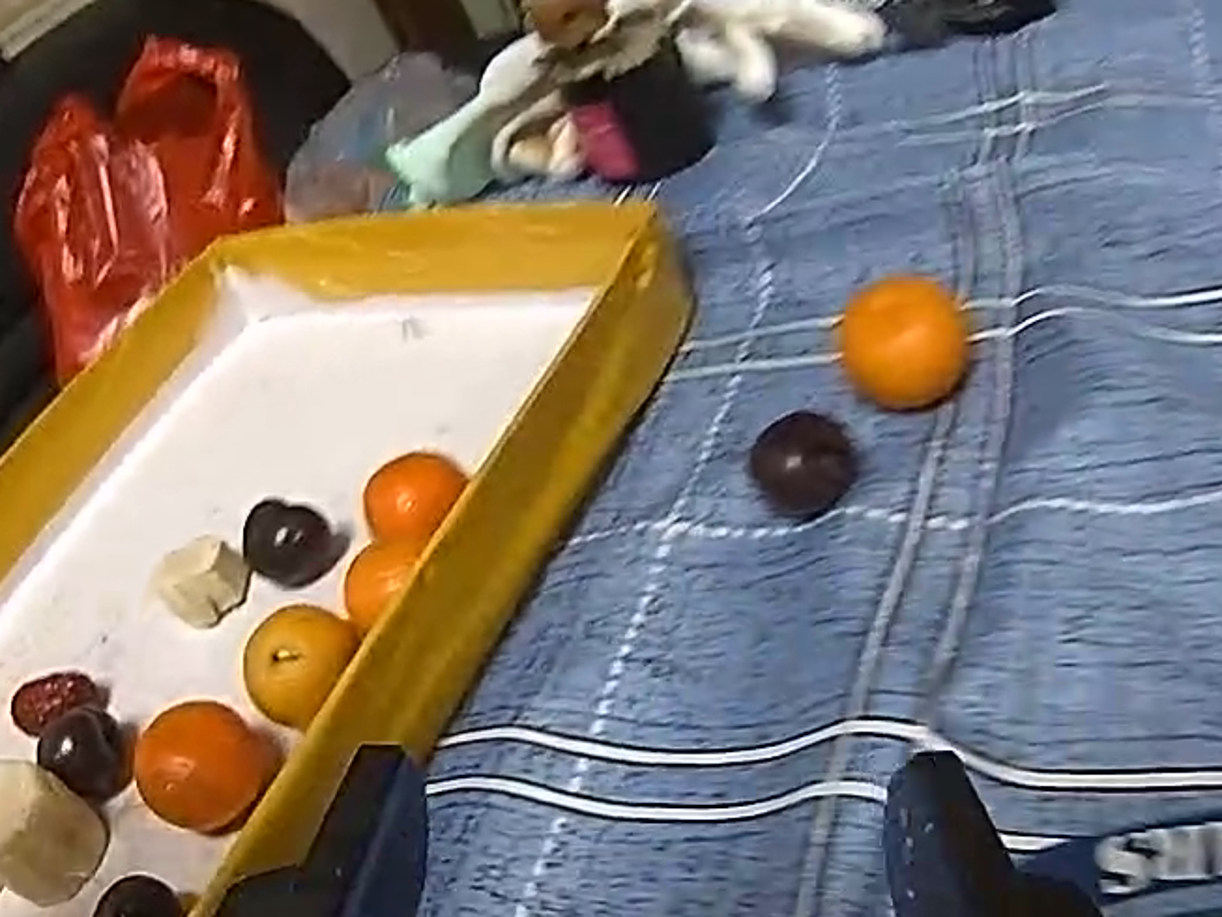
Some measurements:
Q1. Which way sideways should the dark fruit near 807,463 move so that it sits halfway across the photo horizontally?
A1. left

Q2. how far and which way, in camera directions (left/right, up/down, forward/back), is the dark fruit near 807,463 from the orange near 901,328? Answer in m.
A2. left by 0.027 m, down by 0.036 m, back by 0.010 m

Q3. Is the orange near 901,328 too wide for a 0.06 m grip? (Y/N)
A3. N

